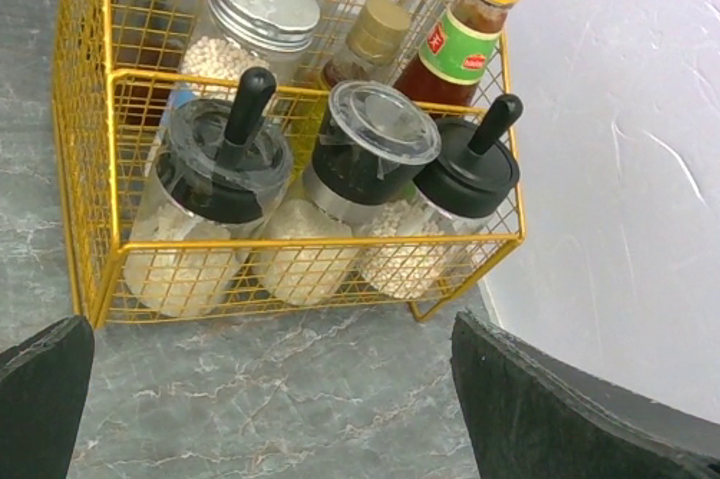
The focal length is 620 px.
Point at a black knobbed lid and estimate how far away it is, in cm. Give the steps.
Pixel: (466, 182)
Opposite edges: (451, 213), (502, 94)
Size in pixels = √((502 − 451)² + (213 − 94)²) = 129 px
Real size ≈ 7.1 cm
Distance from the camera = focal length × real size ÷ size in pixels = 620 × 7.1 ÷ 129 = 34.1 cm
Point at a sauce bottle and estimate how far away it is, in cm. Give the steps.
Pixel: (441, 76)
Opposite edges: (441, 15), (494, 49)
Size in pixels = √((494 − 441)² + (49 − 15)²) = 63 px
Real size ≈ 3.7 cm
Distance from the camera = focal length × real size ÷ size in pixels = 620 × 3.7 ÷ 63 = 36.4 cm
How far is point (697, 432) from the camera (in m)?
0.08
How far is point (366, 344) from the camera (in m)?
0.45
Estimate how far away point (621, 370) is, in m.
0.45
